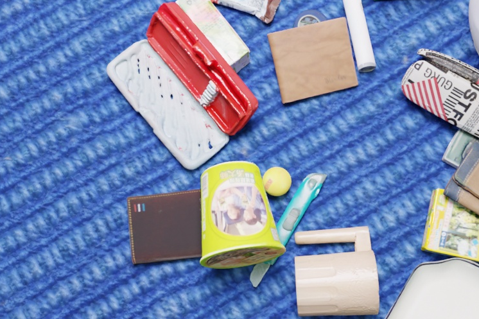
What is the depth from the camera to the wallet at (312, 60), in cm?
83.6
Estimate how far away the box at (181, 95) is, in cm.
83.0
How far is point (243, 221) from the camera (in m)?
0.725
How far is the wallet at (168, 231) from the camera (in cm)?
82.1
